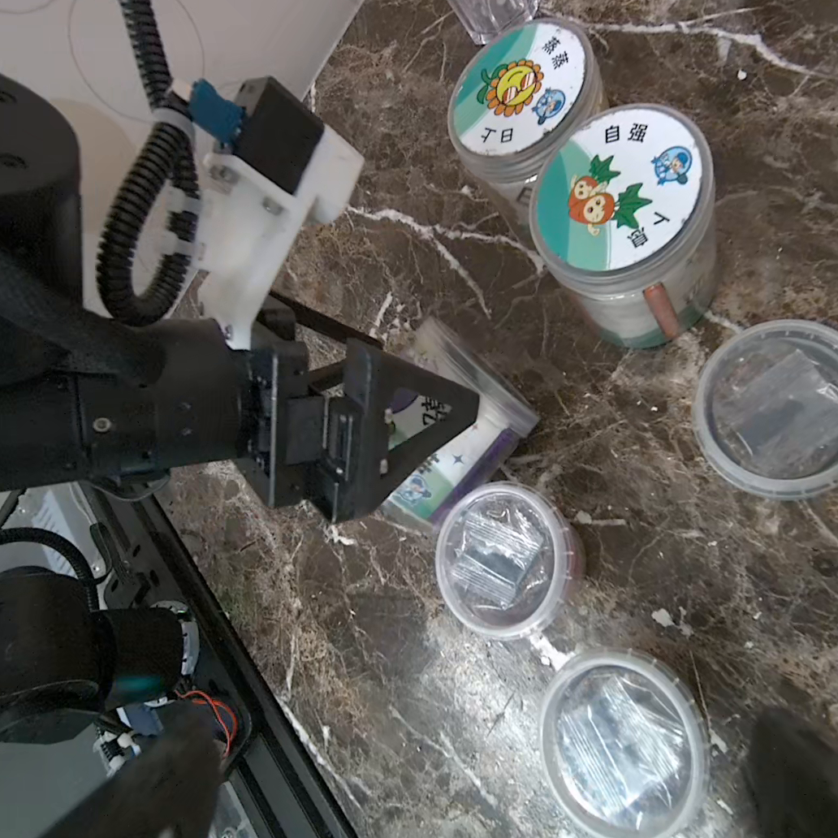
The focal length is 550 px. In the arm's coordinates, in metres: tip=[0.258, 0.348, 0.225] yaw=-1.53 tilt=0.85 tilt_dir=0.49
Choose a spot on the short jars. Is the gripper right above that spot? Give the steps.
Short jars: at (626, 749)
Spot straight below the gripper: (643, 663)
Gap right in the image ≈ -0.009 m
Gap up in the image ≈ -0.032 m
Image right, in the arm's axes = (cos(yaw), sin(yaw)) = (cos(-1.53), sin(-1.53)) = (0.041, -0.999)
Image up, in the arm's axes = (-sin(yaw), cos(yaw)) = (0.999, 0.041)
Move = gap right × image right + gap up × image up = -0.009 × (0.041, -0.999) + (-0.032) × (0.999, 0.041) = (-0.032, 0.008) m
Goal = tip + move = (0.258, 0.348) + (-0.032, 0.008) = (0.226, 0.356) m
Length of the move = √((-0.032)² + 0.008²) = 0.033 m
Lined up (within 0.02 m)? 0.033 ≥ 0.02, so no
